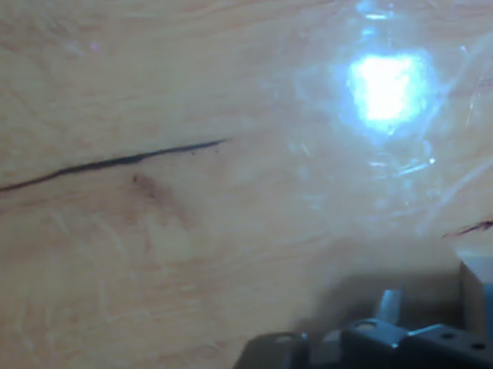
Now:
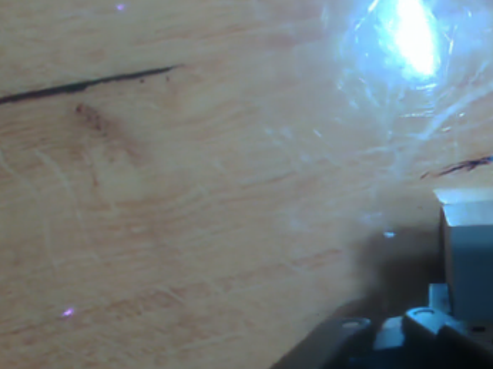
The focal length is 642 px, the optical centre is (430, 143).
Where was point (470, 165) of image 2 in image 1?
[486, 226]
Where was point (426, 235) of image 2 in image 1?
[448, 289]
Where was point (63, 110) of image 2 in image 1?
[120, 180]
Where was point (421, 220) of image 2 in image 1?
[443, 275]
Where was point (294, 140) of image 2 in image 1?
[329, 205]
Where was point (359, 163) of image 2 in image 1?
[387, 225]
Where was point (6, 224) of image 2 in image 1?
[65, 284]
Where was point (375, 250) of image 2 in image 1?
[401, 303]
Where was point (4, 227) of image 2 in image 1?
[63, 287]
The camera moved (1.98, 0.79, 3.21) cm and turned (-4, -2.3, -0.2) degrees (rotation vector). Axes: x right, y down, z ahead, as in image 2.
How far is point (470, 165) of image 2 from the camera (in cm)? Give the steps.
Match in image 1: (486, 226)
Lens distortion: small
Corrected for the turn = (486, 226) rotated by (4, 2.3, 0.2) degrees = (511, 181)
Disparity in x = 511 − 470 = 41 px
Pixels from centre = 511 − 430 = 81 px
Depth = (focal length × move right − pixels from centre × move ahead) / disparity = (642 × 1.98 − 81 × 3.21) / 41 = (1271.16 − 260.01) / 41 = 1011.15 / 41 = 24.7 cm
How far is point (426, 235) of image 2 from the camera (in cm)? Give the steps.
Match in image 1: (448, 289)
Lens distortion: small
Corrected for the turn = (448, 289) rotated by (4, 2.3, 0.2) degrees = (473, 243)
Disparity in x = 473 − 426 = 47 px
Pixels from centre = 473 − 430 = 43 px
Depth = (focal length × move right − pixels from centre × move ahead) / disparity = (642 × 1.98 − 43 × 3.21) / 47 = (1271.16 − 138.03) / 47 = 1133.13 / 47 = 24.1 cm
